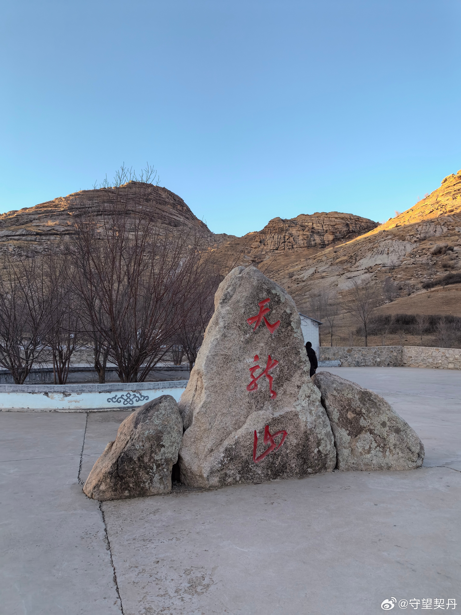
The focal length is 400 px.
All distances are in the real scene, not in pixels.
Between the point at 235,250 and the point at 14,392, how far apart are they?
9369 mm

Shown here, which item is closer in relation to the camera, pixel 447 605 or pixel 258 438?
pixel 447 605

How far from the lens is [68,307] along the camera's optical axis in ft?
34.2

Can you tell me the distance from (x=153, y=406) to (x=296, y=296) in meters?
52.1

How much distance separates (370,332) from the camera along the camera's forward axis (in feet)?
115

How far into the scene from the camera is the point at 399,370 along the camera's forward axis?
68.3 ft

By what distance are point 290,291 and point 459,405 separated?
48.1 metres

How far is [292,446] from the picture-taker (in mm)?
4402

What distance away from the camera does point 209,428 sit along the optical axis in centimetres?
426

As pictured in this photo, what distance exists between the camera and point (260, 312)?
461cm

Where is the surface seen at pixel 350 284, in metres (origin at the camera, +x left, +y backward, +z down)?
(-16.55, -54.72, -3.22)

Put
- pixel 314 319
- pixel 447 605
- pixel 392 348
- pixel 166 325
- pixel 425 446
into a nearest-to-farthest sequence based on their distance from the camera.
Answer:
pixel 447 605
pixel 425 446
pixel 166 325
pixel 392 348
pixel 314 319

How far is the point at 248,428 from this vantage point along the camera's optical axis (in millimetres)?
4305

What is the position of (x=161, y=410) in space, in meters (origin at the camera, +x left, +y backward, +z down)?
(0.74, -4.26, 1.11)

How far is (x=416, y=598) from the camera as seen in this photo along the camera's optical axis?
7.60 ft

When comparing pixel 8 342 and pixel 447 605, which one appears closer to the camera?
pixel 447 605

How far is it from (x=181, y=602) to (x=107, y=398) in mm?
6971

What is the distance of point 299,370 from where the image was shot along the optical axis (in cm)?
461

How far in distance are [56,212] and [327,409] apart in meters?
62.6

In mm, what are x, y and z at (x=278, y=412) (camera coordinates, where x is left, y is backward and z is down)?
(-533, -4422, 1172)

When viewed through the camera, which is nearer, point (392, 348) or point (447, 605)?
point (447, 605)

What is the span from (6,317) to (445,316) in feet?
99.5

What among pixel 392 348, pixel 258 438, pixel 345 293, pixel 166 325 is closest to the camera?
pixel 258 438
